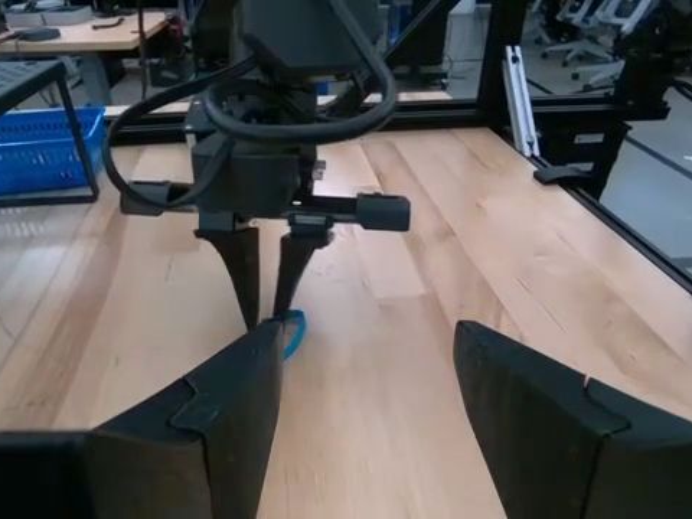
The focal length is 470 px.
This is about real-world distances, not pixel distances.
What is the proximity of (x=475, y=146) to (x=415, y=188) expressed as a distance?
15.6 centimetres

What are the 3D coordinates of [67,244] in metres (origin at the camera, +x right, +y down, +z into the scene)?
(-0.253, -0.014, 0.413)

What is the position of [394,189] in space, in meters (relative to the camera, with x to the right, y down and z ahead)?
(0.052, -0.076, 0.509)

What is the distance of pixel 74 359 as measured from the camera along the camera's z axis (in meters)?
0.300

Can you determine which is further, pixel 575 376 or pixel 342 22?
pixel 342 22

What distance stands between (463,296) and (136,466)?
13.26 inches

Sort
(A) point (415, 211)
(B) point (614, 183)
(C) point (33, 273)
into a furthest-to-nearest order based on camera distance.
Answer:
1. (B) point (614, 183)
2. (A) point (415, 211)
3. (C) point (33, 273)

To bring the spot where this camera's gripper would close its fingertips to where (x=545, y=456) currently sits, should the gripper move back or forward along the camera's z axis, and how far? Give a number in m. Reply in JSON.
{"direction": "back", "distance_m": 0.039}

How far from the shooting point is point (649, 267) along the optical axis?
39.6 cm

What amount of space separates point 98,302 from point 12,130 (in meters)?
0.315

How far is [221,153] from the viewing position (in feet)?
0.787

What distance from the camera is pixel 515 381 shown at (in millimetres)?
79

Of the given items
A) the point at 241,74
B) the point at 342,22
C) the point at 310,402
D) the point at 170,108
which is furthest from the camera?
the point at 170,108

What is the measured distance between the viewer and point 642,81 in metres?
0.693

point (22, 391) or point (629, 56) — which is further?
point (629, 56)

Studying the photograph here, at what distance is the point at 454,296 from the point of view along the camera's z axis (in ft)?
1.181

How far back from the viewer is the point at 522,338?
32.4cm

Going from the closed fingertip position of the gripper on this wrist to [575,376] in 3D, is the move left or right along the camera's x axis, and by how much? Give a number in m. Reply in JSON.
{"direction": "right", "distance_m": 0.031}

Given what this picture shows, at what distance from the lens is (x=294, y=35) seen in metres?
0.209

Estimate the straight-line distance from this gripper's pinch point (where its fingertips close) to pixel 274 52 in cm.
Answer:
15.6

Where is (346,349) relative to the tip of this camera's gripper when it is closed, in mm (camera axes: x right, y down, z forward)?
(-6, 40, 202)

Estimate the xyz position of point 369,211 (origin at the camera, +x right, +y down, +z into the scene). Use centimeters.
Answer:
(1.4, -2.9, 28.4)

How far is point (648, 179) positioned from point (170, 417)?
2996mm

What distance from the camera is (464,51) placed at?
3780 mm

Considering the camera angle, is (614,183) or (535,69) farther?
(535,69)

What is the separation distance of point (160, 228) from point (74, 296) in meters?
0.109

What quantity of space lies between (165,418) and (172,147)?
601 millimetres
